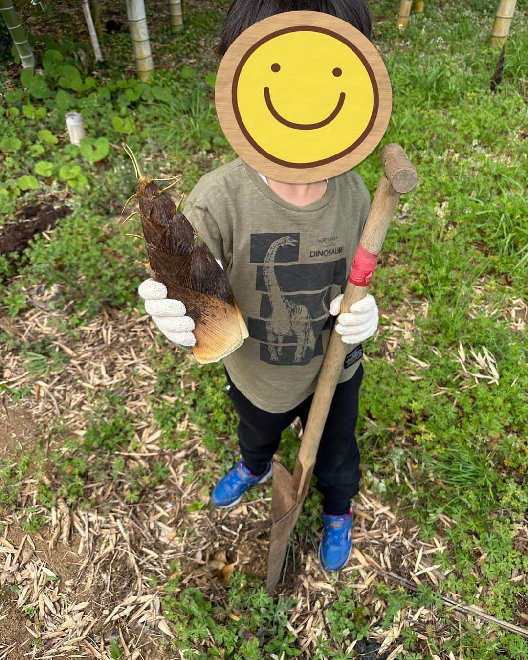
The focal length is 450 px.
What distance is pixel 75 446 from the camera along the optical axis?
2473 mm

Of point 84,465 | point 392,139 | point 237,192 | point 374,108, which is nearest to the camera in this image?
point 374,108

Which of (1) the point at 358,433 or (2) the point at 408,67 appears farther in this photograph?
(2) the point at 408,67

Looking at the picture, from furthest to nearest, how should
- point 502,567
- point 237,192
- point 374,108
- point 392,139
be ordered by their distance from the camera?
1. point 392,139
2. point 502,567
3. point 237,192
4. point 374,108

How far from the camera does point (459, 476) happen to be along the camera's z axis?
2.22m

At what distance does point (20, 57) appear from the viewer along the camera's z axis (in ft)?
14.5

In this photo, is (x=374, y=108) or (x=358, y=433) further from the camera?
(x=358, y=433)

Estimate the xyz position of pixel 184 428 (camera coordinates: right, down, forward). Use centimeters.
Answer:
(-46, 57, 258)

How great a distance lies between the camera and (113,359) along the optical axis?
2.91m

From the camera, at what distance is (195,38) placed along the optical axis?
538cm

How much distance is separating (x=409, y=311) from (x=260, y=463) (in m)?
1.49

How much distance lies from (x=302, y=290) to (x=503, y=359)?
180cm

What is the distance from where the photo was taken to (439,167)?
12.0ft

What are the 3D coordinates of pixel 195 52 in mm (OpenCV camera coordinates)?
(-786, -3196, 5145)

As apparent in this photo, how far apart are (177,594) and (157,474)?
0.61 m

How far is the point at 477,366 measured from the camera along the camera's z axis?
261cm

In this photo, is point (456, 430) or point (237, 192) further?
point (456, 430)

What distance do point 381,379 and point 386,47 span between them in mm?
4387

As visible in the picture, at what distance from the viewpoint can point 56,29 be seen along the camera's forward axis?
5.19 meters

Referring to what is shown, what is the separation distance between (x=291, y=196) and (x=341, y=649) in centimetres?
183

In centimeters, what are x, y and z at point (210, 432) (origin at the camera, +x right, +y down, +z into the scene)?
(-30, 58, 252)

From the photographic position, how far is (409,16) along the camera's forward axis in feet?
19.3

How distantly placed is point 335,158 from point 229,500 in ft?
5.94
